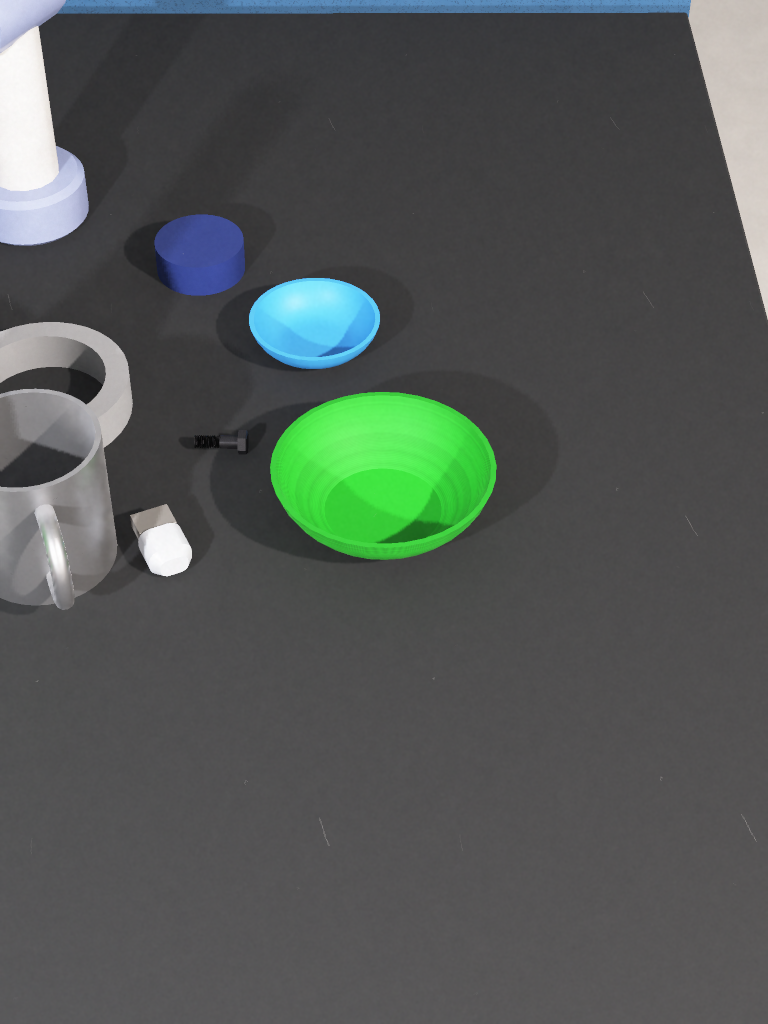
| the cylinder at (x=200, y=254) depth value (cm) | 113.5 |
| the mug at (x=56, y=507) depth value (cm) | 90.8 |
| the bowl at (x=314, y=322) depth value (cm) | 111.6 |
| the plug at (x=161, y=541) depth value (cm) | 96.2 |
